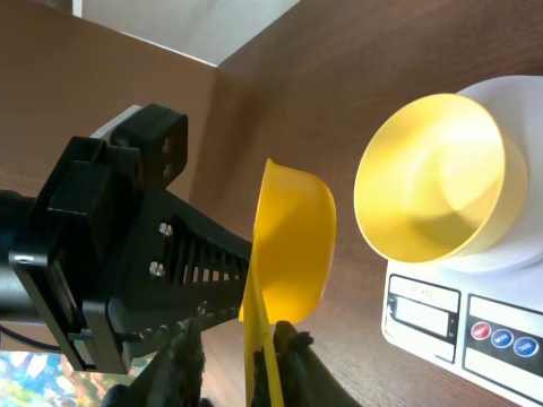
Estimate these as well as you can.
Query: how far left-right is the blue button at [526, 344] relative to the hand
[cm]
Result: right: 18.1 centimetres
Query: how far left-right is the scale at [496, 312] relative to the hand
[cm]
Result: right: 17.4 centimetres
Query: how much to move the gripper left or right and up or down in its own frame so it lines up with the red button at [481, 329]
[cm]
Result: right: 16.9 centimetres, then down: 11.6 centimetres
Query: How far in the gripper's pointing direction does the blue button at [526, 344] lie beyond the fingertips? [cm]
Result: about 10.2 centimetres
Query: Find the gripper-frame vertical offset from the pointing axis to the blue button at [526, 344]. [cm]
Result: down: 10.6 centimetres
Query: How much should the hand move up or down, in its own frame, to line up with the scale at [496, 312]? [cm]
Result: down: 10.0 centimetres
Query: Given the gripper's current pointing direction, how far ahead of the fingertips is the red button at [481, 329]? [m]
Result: about 0.126 metres
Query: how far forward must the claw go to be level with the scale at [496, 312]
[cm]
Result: about 12.5 centimetres
